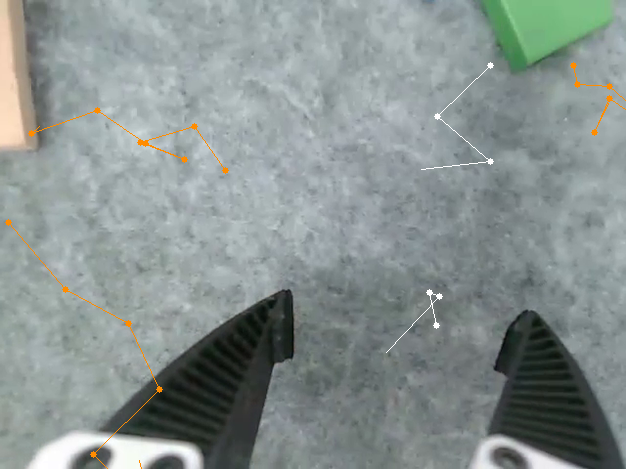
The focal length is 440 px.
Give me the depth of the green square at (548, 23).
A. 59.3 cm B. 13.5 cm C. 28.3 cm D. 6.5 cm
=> B
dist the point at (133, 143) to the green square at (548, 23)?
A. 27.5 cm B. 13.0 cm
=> B
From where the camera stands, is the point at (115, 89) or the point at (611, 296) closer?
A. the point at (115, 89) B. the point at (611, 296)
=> A
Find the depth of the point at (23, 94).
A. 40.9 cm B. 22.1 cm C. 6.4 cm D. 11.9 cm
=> D
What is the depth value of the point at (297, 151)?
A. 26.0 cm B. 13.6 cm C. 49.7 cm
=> B
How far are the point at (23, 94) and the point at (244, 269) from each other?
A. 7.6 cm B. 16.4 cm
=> A
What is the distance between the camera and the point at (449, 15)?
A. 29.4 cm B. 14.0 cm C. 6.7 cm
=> B
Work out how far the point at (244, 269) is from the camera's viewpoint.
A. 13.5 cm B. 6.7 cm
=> A
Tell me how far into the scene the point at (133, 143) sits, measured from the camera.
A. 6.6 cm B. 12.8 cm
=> B
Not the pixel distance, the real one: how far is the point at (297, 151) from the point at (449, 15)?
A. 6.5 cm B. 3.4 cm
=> A
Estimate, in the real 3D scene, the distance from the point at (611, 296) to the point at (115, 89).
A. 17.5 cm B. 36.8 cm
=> A
